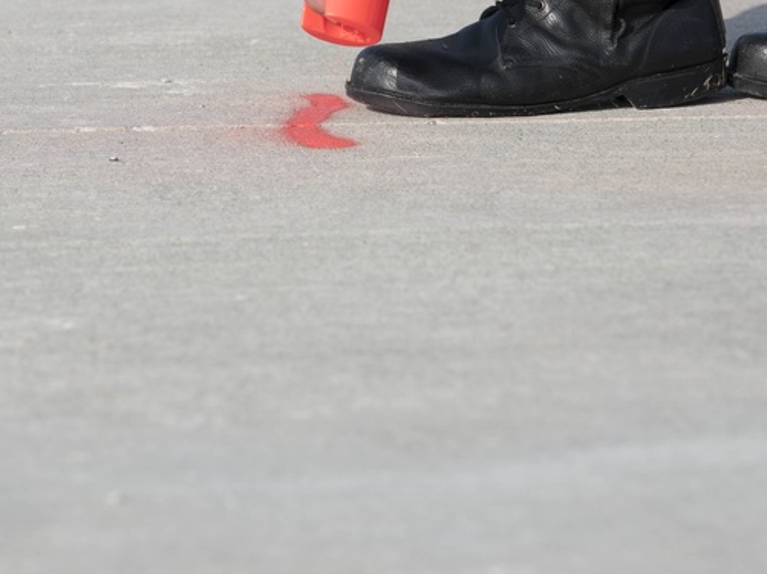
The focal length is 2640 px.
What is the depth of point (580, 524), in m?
1.428
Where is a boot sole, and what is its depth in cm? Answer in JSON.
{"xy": [605, 98], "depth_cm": 200.4}
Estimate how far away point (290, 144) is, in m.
1.929
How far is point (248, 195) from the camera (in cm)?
182.2
